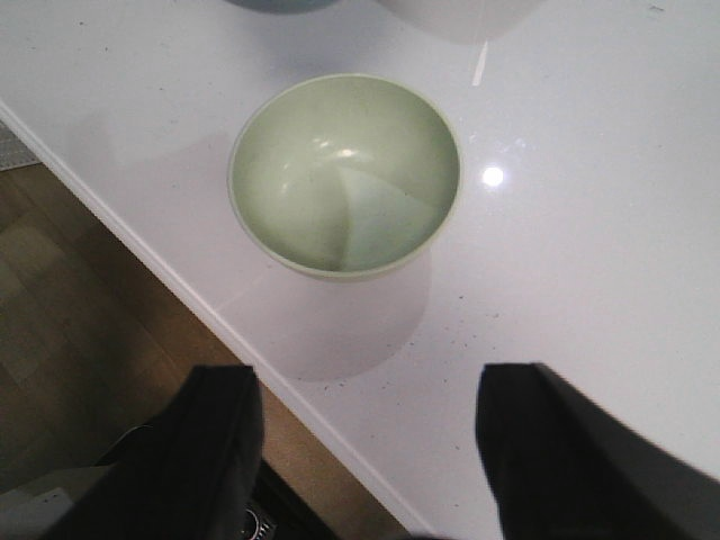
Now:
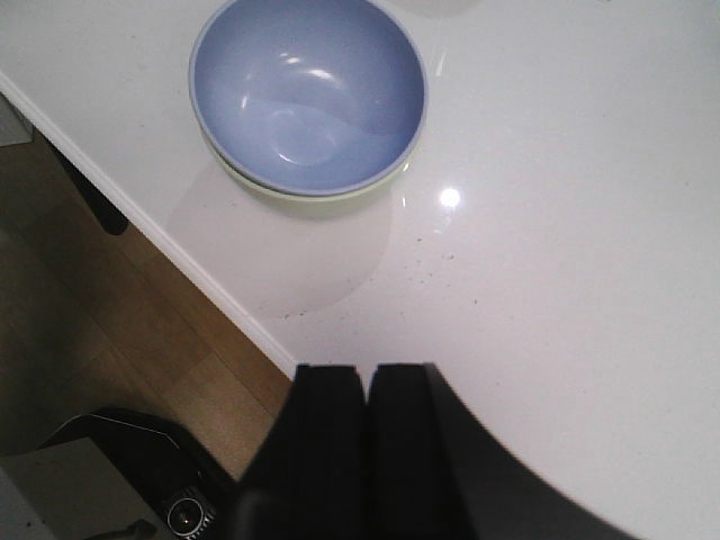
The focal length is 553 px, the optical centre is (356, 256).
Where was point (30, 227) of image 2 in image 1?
[81, 240]
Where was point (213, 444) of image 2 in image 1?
[264, 449]
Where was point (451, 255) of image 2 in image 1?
[496, 314]
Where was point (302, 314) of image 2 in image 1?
[342, 384]
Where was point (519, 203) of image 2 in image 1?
[567, 252]
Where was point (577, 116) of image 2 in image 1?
[629, 149]
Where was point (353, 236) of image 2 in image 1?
[392, 297]
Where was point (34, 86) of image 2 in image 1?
[69, 151]
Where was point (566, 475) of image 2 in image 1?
out of view
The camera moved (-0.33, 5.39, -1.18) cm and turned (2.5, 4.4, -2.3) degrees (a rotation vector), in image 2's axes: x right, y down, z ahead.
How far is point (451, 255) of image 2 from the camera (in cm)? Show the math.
Match in image 1: (496, 314)
Lens distortion: small
Without the rotation = (496, 314) rotated by (-2.5, -4.4, 2.3) degrees = (449, 342)
Disparity in y = 342 − 255 = 87 px
Pixels from centre = 342 − 256 = 86 px
Depth = (focal length × move down − pixels from centre × move ahead) ÷ disparity = (553 × 5.39 − 86 × (-1.18)) ÷ 87 = (2980.67 − (-101.48)) ÷ 87 = 3082.15 ÷ 87 = 35.4 cm
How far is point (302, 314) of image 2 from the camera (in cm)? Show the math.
Match in image 1: (342, 384)
Lens distortion: small
Without the rotation = (342, 384) rotated by (-2.5, -4.4, 2.3) degrees = (293, 409)
Disparity in y = 409 − 314 = 95 px
Pixels from centre = 409 − 256 = 153 px
Depth = (focal length × move down − pixels from centre × move ahead) ÷ disparity = (553 × 5.39 − 153 × (-1.18)) ÷ 95 = (2980.67 − (-180.54)) ÷ 95 = 3161.21 ÷ 95 = 33.3 cm
